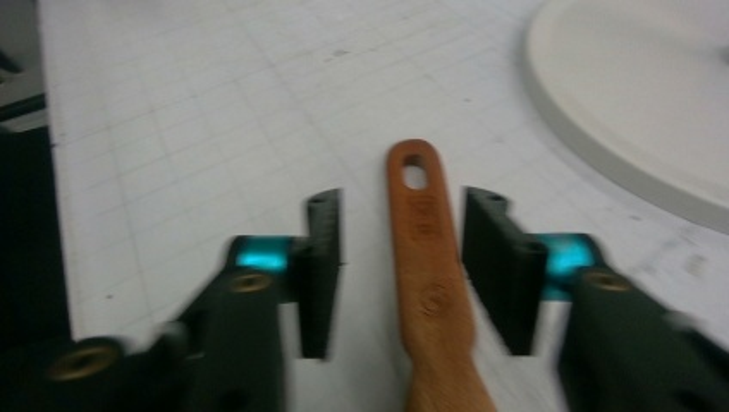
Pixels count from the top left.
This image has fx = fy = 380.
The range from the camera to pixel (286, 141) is 18.4cm.
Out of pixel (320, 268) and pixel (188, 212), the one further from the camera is pixel (188, 212).
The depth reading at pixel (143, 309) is 13.9cm.
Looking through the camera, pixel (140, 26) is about 25.8cm away.
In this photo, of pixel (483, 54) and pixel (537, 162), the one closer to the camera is pixel (537, 162).
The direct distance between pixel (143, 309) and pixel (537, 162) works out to 17.3cm.
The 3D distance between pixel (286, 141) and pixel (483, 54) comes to 12.6cm.
